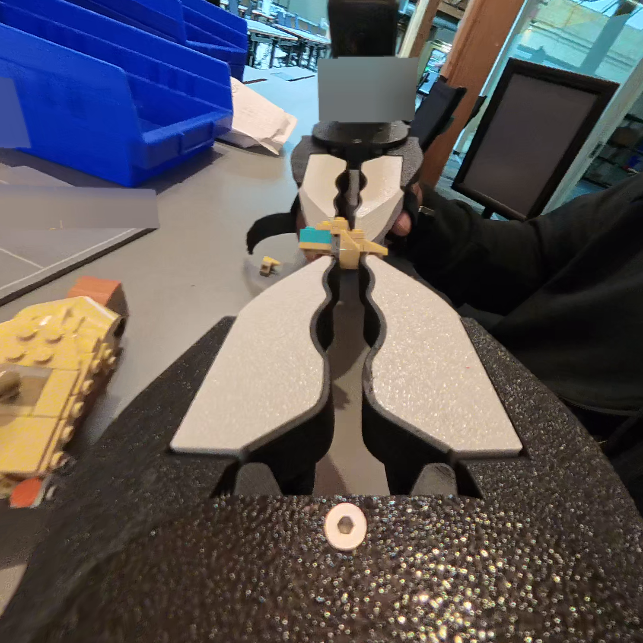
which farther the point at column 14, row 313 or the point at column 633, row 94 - The point at column 633, row 94
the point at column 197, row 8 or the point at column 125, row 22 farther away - The point at column 197, row 8
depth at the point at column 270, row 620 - 0.05 m
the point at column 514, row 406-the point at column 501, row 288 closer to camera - The point at column 514, row 406
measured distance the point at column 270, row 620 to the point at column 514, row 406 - 0.05 m
